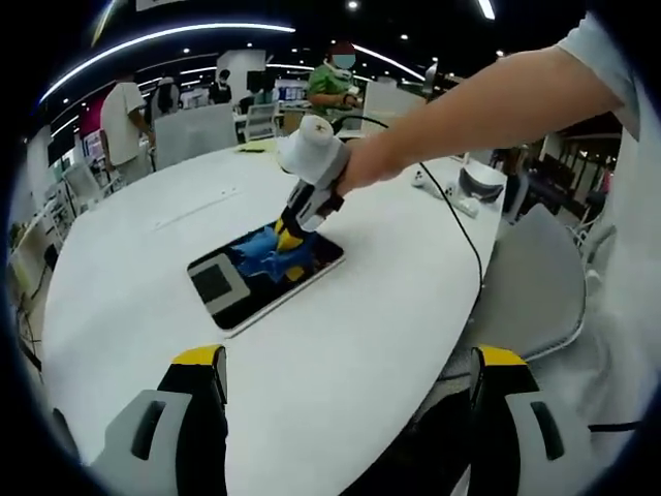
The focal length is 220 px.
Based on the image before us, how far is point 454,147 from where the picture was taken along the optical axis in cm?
19.3

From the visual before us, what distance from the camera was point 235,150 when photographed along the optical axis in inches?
34.23

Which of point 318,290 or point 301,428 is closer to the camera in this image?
point 301,428

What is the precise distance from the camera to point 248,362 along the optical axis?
8.30 inches

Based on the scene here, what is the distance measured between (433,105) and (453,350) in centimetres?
30.7

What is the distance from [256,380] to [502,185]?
2.937ft

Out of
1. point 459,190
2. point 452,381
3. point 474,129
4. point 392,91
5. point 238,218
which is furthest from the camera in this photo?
point 392,91

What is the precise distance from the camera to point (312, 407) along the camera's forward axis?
0.600 feet

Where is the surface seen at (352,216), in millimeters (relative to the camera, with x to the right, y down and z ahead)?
(21, -80, 466)

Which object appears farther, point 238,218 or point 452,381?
point 238,218

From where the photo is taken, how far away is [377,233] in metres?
0.427

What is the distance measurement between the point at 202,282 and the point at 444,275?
0.395 metres

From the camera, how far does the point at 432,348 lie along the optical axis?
24.6 cm

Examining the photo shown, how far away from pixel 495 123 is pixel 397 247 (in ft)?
0.930

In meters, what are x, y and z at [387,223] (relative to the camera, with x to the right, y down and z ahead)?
(0.097, -0.065, 0.461)

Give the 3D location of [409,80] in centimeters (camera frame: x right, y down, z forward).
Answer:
(194.9, -507.4, 467.8)

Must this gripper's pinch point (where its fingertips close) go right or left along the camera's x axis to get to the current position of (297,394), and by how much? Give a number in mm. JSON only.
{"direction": "left", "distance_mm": 44}

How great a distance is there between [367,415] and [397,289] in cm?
18.8

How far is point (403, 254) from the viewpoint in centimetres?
38.5

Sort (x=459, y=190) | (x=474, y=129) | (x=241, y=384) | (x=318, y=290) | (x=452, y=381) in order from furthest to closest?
(x=459, y=190) → (x=318, y=290) → (x=452, y=381) → (x=241, y=384) → (x=474, y=129)

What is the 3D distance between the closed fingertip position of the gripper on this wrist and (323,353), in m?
0.128

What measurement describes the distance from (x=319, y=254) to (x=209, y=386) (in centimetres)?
29.6

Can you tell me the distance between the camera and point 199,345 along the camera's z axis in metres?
0.211

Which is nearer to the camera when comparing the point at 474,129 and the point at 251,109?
the point at 474,129

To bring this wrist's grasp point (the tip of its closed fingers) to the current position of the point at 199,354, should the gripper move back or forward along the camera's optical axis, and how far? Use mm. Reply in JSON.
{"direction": "back", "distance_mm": 42}

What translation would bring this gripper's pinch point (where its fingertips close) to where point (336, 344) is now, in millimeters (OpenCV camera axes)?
(-5, 56, 119)

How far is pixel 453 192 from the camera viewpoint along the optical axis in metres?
0.580
